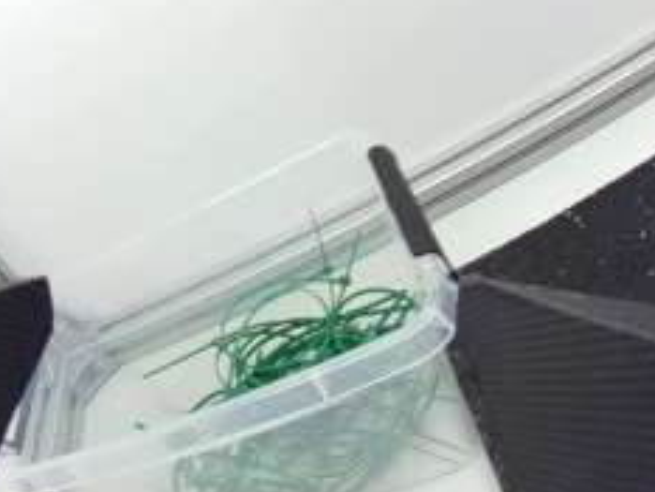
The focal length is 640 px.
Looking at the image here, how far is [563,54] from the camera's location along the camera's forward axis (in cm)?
56.1

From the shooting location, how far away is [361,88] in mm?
542

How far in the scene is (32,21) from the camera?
44.9cm

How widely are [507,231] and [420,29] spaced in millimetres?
189

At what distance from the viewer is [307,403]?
0.947ft

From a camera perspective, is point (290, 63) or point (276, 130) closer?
point (290, 63)

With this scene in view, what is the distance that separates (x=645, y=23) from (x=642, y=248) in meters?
0.264

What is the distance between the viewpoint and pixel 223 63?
50.4 centimetres

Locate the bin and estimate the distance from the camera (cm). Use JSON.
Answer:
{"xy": [82, 428], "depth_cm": 57.5}

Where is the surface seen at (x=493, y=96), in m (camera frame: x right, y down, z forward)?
(0.158, -0.135, 0.573)

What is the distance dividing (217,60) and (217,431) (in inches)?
12.61

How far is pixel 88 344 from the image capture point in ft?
1.815

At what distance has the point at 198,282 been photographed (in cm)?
50.0

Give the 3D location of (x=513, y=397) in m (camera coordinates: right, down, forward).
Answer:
(0.024, 0.020, 0.080)

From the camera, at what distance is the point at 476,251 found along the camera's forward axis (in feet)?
1.760

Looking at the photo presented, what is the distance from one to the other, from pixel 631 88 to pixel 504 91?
129 millimetres

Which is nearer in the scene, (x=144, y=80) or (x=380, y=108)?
(x=144, y=80)

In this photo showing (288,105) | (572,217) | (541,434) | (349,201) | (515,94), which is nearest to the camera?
(541,434)
